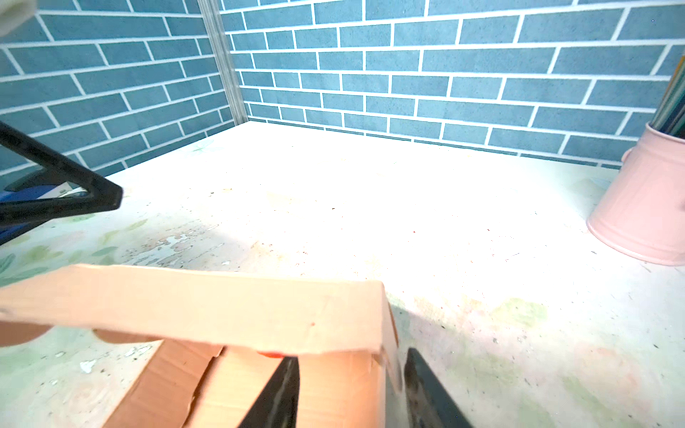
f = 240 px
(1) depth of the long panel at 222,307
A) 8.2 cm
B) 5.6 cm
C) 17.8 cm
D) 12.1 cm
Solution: A)
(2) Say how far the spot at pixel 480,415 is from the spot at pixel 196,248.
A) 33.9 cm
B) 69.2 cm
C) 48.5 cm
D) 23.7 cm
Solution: A)
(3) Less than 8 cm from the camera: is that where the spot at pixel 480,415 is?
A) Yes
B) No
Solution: B)
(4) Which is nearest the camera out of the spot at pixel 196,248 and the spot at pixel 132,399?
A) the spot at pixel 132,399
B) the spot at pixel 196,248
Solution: A)
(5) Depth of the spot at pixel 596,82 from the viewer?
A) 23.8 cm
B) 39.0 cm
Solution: B)
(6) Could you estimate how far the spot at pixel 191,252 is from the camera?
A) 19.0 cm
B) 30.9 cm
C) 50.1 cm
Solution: B)
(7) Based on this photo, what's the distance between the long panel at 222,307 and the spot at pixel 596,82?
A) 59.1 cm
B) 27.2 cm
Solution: A)
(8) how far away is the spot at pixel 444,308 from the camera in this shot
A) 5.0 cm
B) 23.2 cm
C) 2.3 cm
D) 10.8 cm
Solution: B)
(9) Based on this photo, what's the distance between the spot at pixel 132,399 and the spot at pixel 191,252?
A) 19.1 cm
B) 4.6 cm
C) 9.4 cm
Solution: A)
